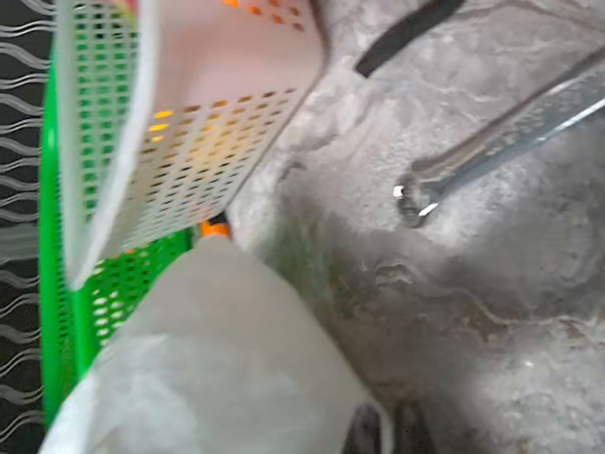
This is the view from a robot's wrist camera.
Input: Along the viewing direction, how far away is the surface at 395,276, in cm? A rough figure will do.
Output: Roughly 25 cm from the viewpoint.
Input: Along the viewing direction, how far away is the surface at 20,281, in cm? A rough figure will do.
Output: Roughly 93 cm from the viewpoint.
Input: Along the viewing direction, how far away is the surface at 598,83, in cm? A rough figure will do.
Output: Roughly 15 cm from the viewpoint.
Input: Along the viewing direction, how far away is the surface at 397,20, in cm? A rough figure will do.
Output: Roughly 23 cm from the viewpoint.
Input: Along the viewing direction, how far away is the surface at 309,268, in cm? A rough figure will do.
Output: Roughly 32 cm from the viewpoint.
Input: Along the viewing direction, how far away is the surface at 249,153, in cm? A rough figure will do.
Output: Roughly 34 cm from the viewpoint.
